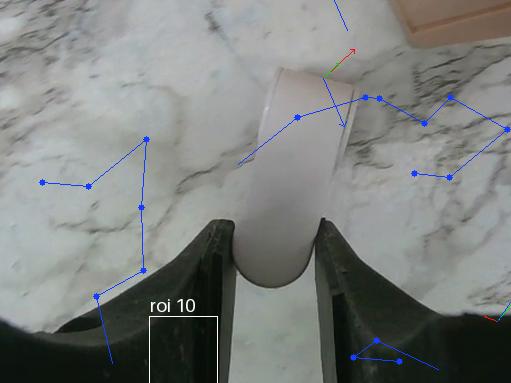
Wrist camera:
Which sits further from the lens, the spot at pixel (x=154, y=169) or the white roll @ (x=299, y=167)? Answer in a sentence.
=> The spot at pixel (x=154, y=169) is the farther one.
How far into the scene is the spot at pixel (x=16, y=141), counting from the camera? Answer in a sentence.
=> Its depth is about 18.4 cm.
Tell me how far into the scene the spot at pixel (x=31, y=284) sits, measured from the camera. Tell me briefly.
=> 19.8 cm, roughly.
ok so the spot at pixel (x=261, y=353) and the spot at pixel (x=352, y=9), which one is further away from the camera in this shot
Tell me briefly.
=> Probably the spot at pixel (x=261, y=353).
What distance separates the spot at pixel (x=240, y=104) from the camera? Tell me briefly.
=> 17.7 cm from the camera.
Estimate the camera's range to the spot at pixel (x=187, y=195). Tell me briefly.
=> Depth: 18.7 cm.
